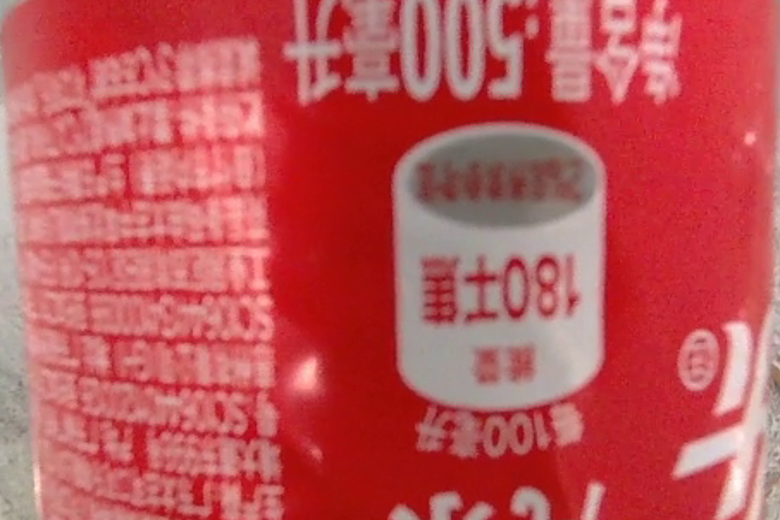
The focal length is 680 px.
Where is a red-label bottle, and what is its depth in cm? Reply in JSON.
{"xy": [388, 326], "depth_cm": 4.4}
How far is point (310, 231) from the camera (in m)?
0.04
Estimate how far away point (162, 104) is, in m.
0.04
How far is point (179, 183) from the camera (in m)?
0.04
